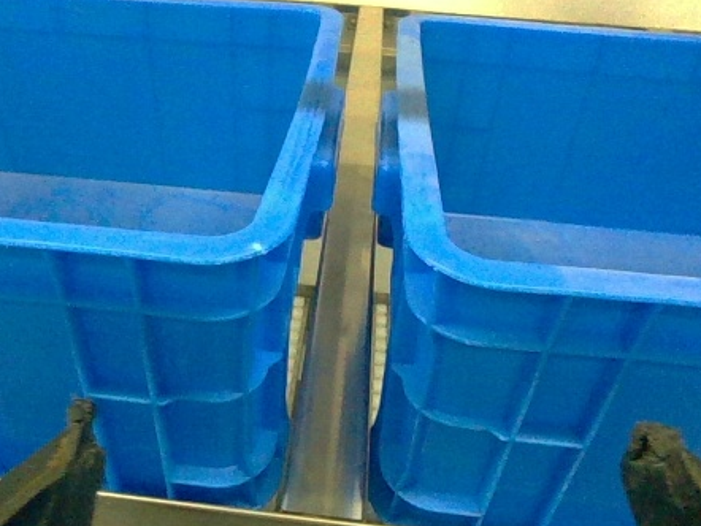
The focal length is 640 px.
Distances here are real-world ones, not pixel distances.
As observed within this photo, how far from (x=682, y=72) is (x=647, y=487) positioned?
45.8 centimetres

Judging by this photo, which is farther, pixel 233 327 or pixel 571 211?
pixel 571 211

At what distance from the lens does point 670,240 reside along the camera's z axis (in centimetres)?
54.0

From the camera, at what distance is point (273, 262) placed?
0.228 metres

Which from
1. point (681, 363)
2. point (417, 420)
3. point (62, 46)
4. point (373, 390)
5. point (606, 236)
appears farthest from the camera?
point (606, 236)

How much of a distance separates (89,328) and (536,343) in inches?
6.35

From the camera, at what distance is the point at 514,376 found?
0.759 feet

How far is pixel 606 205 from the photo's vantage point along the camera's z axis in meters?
0.534

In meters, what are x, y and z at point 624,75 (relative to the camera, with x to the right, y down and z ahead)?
(0.195, -0.135, 0.475)

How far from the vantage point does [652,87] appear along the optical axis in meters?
0.480

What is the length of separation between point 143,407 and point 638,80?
0.415 meters

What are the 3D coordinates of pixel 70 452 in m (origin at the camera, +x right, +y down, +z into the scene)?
(-0.039, 0.027, 0.085)

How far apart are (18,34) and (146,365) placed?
0.367 metres

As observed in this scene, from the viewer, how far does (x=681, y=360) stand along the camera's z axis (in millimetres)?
221

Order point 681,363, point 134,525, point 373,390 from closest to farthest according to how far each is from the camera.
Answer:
point 681,363 < point 134,525 < point 373,390

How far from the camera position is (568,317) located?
212 millimetres

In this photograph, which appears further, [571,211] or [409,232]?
[571,211]

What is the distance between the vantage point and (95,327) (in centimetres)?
22.8

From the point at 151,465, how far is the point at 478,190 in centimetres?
35.4

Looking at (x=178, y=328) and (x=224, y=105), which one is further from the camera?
(x=224, y=105)

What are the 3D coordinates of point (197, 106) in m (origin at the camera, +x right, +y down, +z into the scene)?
(-0.122, -0.124, 0.500)

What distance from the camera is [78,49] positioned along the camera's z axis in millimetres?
478

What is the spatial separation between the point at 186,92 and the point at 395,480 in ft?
1.136
